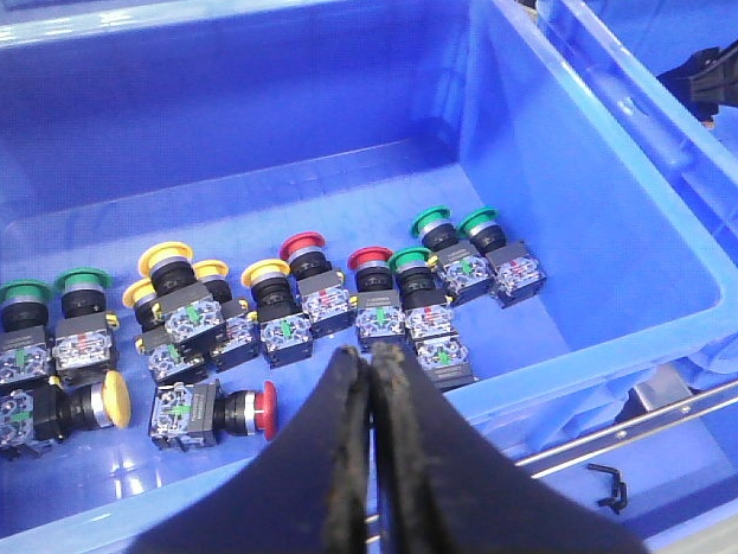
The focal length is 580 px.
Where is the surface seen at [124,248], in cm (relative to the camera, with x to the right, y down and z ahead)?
(-19.8, -2.3, 47.3)

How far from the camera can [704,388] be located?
40.4cm

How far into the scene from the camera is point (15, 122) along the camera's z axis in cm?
40.6

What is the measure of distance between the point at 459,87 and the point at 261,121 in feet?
0.572

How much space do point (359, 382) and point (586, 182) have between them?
0.315 metres

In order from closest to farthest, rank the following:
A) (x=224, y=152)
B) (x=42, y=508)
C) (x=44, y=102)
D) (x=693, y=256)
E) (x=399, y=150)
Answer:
1. (x=693, y=256)
2. (x=42, y=508)
3. (x=44, y=102)
4. (x=224, y=152)
5. (x=399, y=150)

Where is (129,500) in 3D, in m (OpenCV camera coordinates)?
(-0.091, 0.085, 0.228)

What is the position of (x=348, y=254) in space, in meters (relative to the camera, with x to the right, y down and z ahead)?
(-0.017, -0.019, 0.484)

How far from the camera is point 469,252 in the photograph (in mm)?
454

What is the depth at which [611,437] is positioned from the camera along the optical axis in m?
0.398

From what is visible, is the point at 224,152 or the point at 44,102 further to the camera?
the point at 224,152

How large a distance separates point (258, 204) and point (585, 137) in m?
0.275

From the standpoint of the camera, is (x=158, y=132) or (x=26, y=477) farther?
(x=158, y=132)

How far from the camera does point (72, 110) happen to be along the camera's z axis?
41.3 centimetres

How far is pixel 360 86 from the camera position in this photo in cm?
48.4

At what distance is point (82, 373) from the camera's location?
15.37 inches

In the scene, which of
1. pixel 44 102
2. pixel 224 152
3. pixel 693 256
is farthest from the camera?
pixel 224 152

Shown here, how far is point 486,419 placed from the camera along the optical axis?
10.51 inches

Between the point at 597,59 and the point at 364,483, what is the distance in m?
0.405

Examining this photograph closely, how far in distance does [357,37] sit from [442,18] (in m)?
0.071

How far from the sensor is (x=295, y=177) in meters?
0.525

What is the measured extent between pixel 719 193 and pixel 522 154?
0.447 feet

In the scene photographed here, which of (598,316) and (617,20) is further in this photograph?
(617,20)
